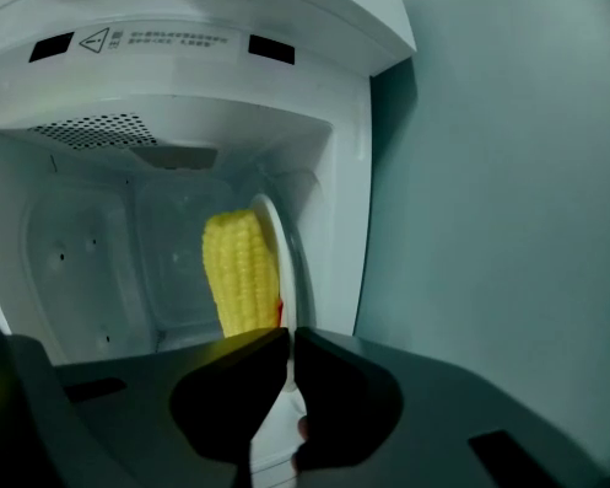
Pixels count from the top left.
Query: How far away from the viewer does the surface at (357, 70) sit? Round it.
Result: 8 centimeters
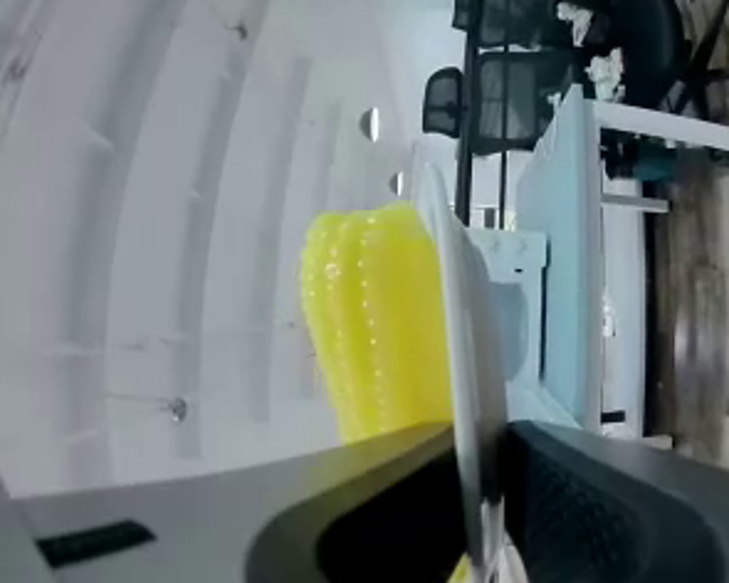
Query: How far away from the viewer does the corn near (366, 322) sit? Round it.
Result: 11 centimeters
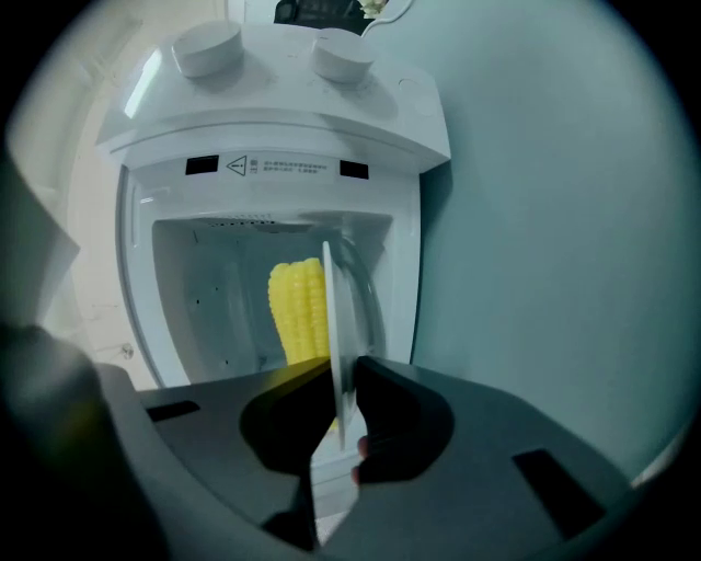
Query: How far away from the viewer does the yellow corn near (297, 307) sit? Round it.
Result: 10 centimeters
